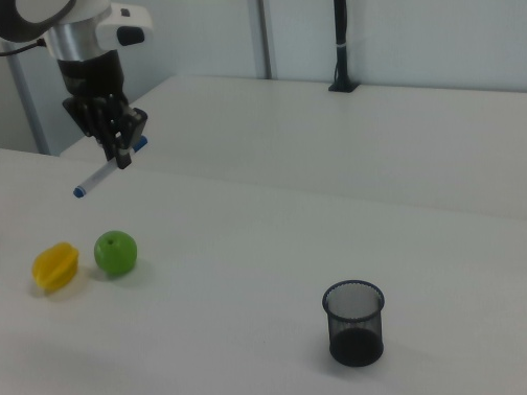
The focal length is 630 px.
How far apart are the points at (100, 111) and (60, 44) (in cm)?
10.6
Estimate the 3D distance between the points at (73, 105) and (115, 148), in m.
0.08
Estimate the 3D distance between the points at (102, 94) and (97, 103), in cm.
3.7
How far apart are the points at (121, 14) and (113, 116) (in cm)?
13.3
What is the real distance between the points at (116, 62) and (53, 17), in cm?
13.2
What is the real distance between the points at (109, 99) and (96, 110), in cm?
2.6
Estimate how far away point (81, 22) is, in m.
0.73
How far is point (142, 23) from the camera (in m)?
0.76
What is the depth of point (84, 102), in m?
0.84
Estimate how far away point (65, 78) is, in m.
0.79
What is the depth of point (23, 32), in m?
0.66
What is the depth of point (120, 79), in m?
0.81
